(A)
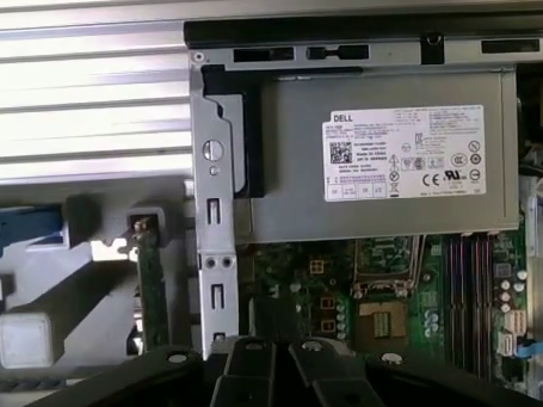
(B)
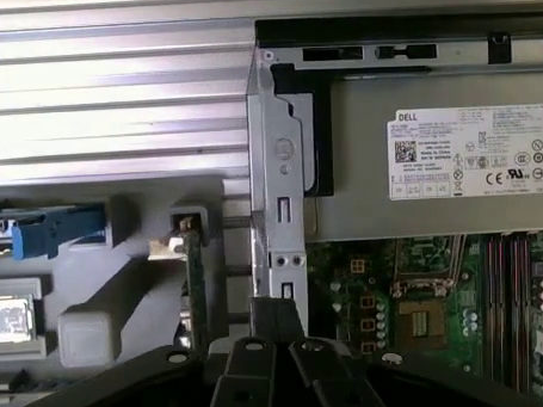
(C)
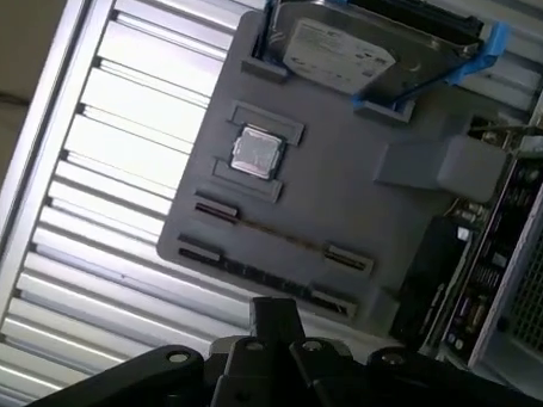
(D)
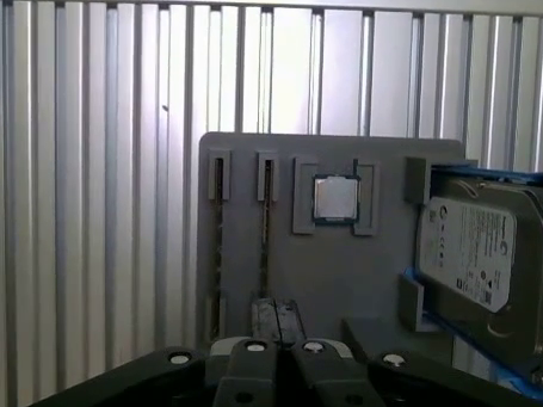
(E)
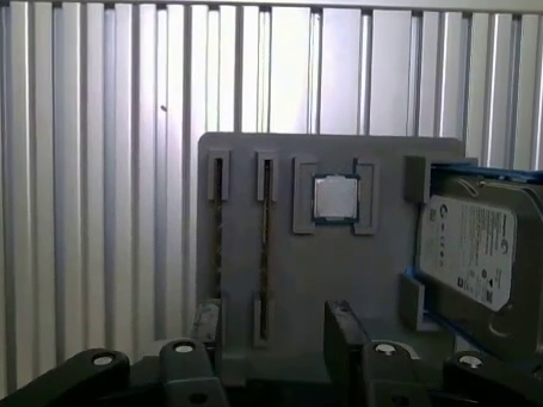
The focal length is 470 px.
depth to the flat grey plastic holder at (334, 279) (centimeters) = 38
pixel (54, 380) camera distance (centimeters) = 10
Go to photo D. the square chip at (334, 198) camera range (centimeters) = 36
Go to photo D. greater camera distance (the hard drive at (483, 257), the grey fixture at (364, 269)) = grey fixture
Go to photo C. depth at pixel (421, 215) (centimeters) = 38
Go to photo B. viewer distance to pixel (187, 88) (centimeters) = 37
